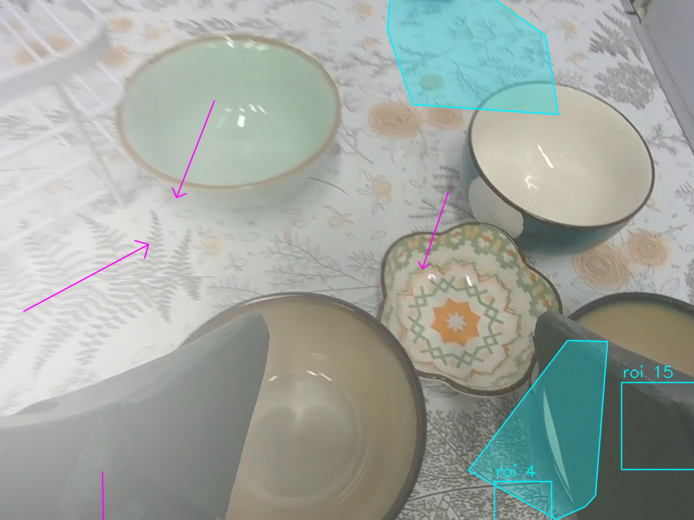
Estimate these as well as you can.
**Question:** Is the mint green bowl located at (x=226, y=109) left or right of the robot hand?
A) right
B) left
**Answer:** B

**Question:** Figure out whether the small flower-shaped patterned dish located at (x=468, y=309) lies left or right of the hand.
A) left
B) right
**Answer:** B

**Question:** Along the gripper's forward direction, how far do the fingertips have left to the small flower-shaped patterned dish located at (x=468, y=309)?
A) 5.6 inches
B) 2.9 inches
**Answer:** B

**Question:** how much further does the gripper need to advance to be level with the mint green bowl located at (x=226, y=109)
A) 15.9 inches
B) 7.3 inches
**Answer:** B

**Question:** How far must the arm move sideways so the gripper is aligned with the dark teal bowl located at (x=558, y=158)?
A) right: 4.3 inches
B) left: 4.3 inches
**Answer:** A

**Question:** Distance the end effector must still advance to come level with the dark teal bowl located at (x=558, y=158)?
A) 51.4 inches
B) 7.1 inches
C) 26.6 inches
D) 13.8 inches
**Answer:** B

